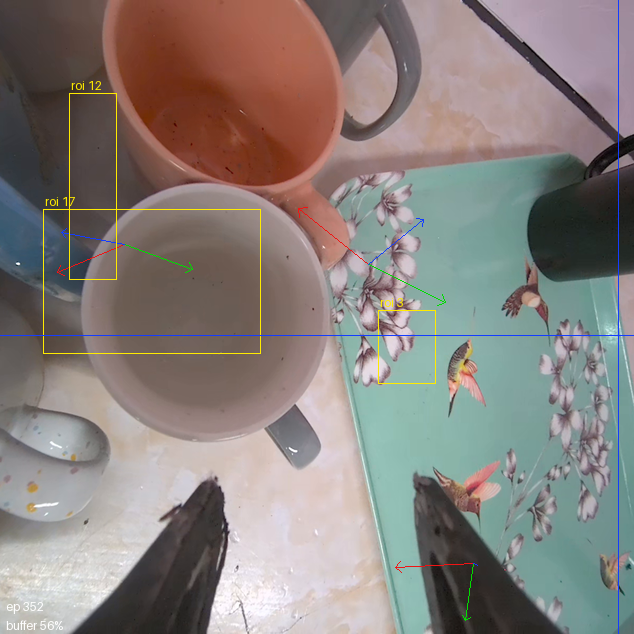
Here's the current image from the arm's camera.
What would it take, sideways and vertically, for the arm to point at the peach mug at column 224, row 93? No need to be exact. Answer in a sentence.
Adjust 47 mm to the left and 96 mm up.

